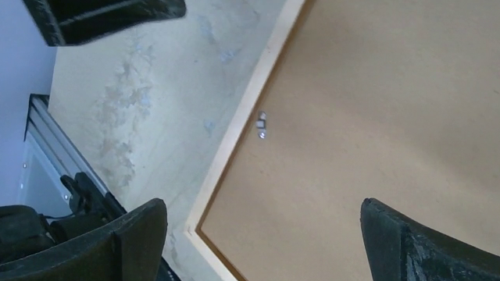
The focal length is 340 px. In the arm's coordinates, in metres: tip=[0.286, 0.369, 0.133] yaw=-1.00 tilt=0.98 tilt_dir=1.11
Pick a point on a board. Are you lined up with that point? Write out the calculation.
Board: pixel (425, 103)
Going straight down, the gripper lands at: (364, 180)
Error right in the image: about 0.038 m
Error up in the image: about 0.052 m
Image right, in the arm's axes = (cos(yaw), sin(yaw)) = (cos(-1.00), sin(-1.00)) = (0.540, -0.841)
Image up, in the arm's axes = (-sin(yaw), cos(yaw)) = (0.841, 0.540)
Move = error right * image right + error up * image up = 0.038 * (0.540, -0.841) + 0.052 * (0.841, 0.540) = (0.064, -0.004) m
Goal = tip + move = (0.286, 0.369) + (0.064, -0.004) = (0.350, 0.365) m
Distance to move = sqrt(0.064^2 + (-0.004)^2) = 0.064 m
Lined up (within 0.02 m)? 0.064 >= 0.02, so no
